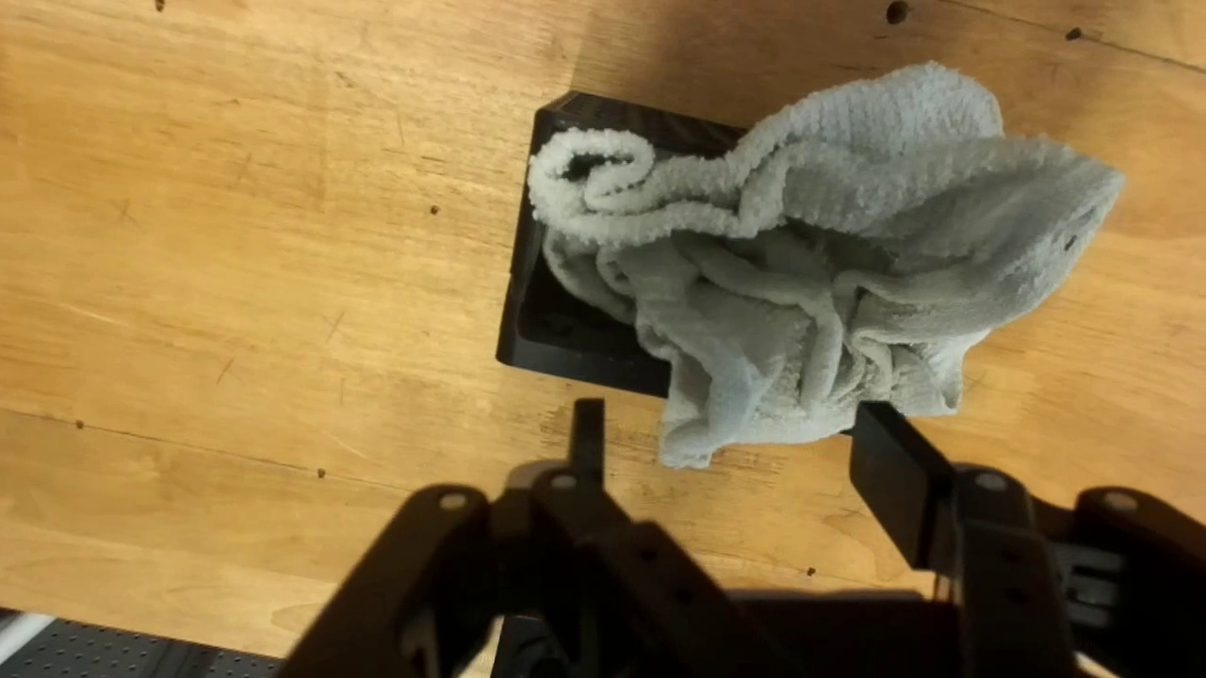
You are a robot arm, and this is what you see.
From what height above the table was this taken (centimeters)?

33.2

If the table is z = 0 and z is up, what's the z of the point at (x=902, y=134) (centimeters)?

14.1

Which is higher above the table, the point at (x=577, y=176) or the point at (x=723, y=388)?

point at (x=723, y=388)

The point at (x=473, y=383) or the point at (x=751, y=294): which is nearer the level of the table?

point at (x=473, y=383)

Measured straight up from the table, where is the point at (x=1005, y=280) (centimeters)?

15.9

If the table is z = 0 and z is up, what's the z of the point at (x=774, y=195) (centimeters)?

15.2

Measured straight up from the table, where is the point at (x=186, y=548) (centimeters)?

0.0

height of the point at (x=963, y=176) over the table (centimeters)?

16.6

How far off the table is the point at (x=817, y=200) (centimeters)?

15.0

